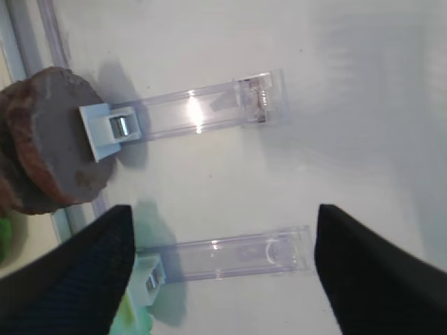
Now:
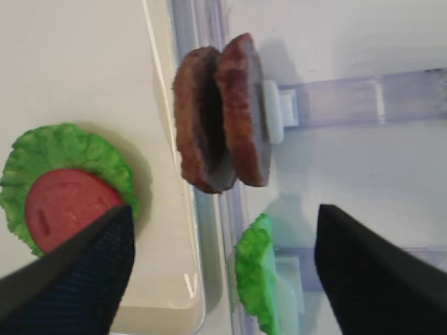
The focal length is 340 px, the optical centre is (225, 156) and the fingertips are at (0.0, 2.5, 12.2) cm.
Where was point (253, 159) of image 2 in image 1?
[51, 184]
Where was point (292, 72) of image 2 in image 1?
[132, 89]
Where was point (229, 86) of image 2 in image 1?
[13, 124]
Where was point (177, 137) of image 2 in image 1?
out of view
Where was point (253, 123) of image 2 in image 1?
[40, 153]
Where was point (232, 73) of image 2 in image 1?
[16, 112]
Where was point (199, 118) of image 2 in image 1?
[2, 152]
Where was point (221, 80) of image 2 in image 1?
[9, 118]
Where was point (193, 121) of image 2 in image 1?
out of view
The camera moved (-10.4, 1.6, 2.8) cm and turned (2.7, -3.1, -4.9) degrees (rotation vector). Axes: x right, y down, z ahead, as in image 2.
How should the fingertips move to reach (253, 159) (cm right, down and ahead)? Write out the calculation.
Same point in image 1: (51, 184)
Lens distortion: small
With the camera's turn undone = (51, 184) rotated by (-2.7, 3.1, 4.9) degrees = (71, 185)
Shift in x = 71 - 253 = -182 px
Pixels from centre = 71 - 225 = -154 px
Depth = (focal length · move right - pixels from centre · move ahead) / shift = (340 · (-10.4) - (-154) · 2.8) / (-182) = (-3536 - (-431.2)) / (-182) = -3104.8 / (-182) = 17.1 cm
Right of the camera = (x - centre x) · depth / focal length = (253 - 225) · 17.1 / 340 = 1.4 cm
Down from the camera = (y - centre y) · depth / focal length = (159 - 156) · 17.1 / 340 = 0.2 cm
From the fingertips = (right, down, depth) - fingertips = (1.4, 0.2, 17.1) - (0.0, 2.5, 12.2) = (1.4, -2.3, 4.9) cm
Between the fingers? no
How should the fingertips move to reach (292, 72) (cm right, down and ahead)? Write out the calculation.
Same point in image 1: (132, 89)
Lens distortion: small
With the camera's turn undone = (132, 89) rotated by (-2.7, 3.1, 4.9) degrees = (157, 99)
Shift in x = 157 - 292 = -135 px
Pixels from centre = 157 - 225 = -68 px
Depth = (focal length · move right - pixels from centre · move ahead) / shift = (340 · (-10.4) - (-68) · 2.8) / (-135) = (-3536 - (-190.4)) / (-135) = -3345.6 / (-135) = 24.8 cm
Right of the camera = (x - centre x) · depth / focal length = (292 - 225) · 24.8 / 340 = 4.9 cm
Down from the camera = (y - centre y) · depth / focal length = (72 - 156) · 24.8 / 340 = -6.1 cm
From the fingertips = (right, down, depth) - fingertips = (4.9, -6.1, 24.8) - (0.0, 2.5, 12.2) = (4.9, -8.6, 12.6) cm
Between the fingers? no
